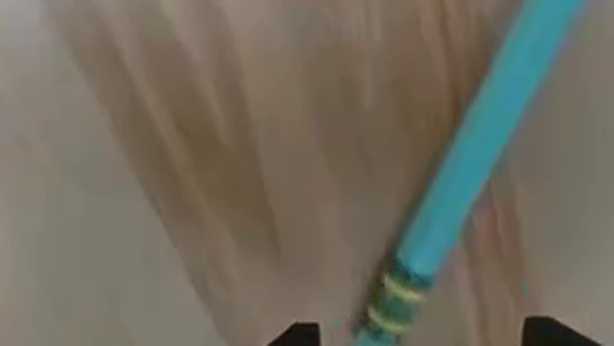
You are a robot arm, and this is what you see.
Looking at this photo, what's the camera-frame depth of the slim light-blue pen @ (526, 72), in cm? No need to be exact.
11 centimetres.
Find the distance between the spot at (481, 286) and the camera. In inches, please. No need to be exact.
5 inches.
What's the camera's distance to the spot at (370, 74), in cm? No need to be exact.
11 centimetres.
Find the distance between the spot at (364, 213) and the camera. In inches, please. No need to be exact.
5 inches.
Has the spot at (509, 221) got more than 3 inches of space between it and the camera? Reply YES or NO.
YES.
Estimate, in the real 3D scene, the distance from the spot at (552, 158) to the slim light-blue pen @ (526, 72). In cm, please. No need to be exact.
2 centimetres.
